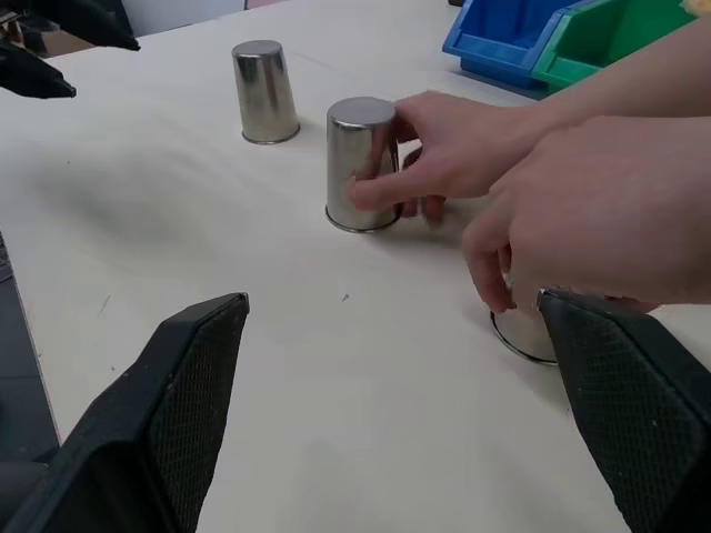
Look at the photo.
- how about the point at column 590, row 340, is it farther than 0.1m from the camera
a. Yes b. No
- b
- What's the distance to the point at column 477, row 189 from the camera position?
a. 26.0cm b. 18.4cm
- a
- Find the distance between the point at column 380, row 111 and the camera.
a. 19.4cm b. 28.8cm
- b
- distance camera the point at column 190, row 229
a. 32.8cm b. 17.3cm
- a
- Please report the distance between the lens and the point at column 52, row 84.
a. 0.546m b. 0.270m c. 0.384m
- b
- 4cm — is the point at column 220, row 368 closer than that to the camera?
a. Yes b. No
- b
